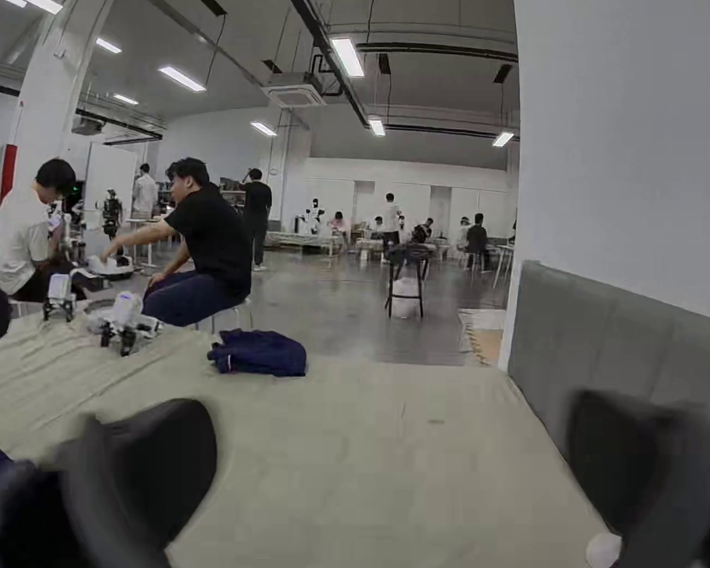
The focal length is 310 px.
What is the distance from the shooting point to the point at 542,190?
97.7 centimetres

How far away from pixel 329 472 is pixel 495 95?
9.79 m

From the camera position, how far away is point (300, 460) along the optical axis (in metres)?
0.55

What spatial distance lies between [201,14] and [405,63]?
5236 mm

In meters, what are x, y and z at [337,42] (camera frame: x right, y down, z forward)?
(-0.338, -3.264, 3.388)

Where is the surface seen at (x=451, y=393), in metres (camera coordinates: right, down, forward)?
(0.266, 0.318, 0.828)

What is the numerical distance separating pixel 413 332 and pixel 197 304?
1914 mm

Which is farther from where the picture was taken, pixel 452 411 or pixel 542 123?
pixel 542 123

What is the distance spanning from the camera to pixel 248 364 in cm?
87.7

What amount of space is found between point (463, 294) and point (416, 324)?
1836 mm

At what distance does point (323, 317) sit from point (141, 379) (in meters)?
2.40

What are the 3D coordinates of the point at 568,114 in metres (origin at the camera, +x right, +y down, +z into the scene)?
(0.668, -0.523, 0.717)

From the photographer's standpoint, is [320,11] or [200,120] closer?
[320,11]

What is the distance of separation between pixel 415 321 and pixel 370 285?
179.3 cm

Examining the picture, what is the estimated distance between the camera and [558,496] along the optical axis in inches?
15.79

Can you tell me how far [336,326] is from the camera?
9.373ft

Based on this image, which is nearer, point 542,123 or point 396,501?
point 396,501

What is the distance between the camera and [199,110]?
29.713 ft

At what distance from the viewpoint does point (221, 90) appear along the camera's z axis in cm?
797.4

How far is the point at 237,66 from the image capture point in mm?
5541

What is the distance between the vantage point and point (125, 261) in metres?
3.51

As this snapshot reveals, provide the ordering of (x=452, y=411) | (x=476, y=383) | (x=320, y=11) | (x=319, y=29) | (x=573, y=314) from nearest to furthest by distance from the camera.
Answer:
(x=573, y=314), (x=452, y=411), (x=476, y=383), (x=319, y=29), (x=320, y=11)

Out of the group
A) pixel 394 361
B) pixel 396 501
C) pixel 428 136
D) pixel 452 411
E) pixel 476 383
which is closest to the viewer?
pixel 396 501
